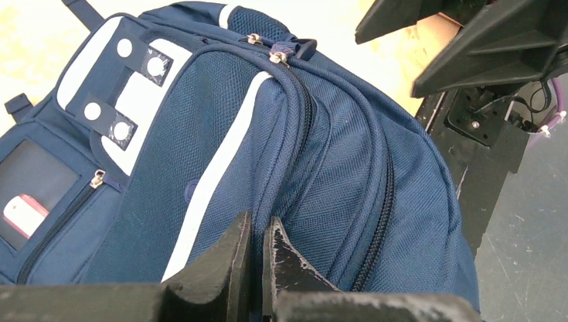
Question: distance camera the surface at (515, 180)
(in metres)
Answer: 0.439 m

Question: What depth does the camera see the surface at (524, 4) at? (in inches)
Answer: 7.4 in

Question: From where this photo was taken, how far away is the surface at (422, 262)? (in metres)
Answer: 0.150 m

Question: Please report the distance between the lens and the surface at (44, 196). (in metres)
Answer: 0.276 m

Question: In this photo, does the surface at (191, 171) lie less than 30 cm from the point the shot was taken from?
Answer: yes

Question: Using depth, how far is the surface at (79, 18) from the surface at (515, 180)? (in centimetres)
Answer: 60.9 cm

